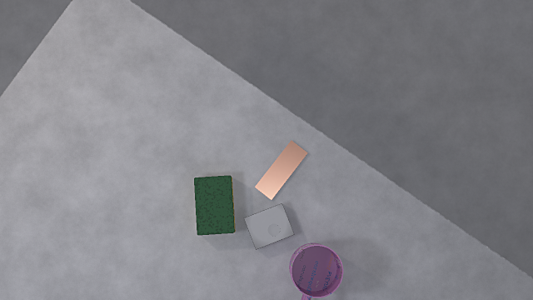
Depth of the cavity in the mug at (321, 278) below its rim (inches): 3
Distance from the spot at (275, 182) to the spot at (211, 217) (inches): 5
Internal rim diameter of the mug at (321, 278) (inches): 3
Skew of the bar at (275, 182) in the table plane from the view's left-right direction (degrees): 52
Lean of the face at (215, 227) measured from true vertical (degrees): 90
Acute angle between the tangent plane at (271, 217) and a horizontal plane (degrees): 0
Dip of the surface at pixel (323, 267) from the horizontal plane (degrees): 0
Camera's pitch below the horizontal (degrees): 84
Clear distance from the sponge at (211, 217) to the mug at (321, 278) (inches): 4
